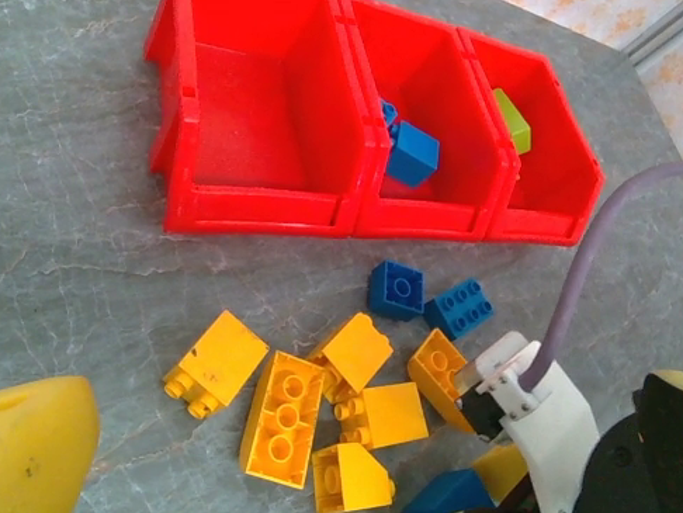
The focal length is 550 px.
Suppose the left side of the image were blacked out. Would the blue brick at column 456, row 491 be hidden?
[1] yes
[2] no
2
Sweeping your gaze up the frame from its lower edge, which would you notice first, the blue lego at column 463, row 308 or the blue brick at column 456, row 491?
[1] the blue lego
[2] the blue brick
2
If this photo were turned upside down, which would then appear higher in it: the blue lego at column 463, row 308 or the blue brick at column 456, row 491?
[1] the blue lego
[2] the blue brick
2
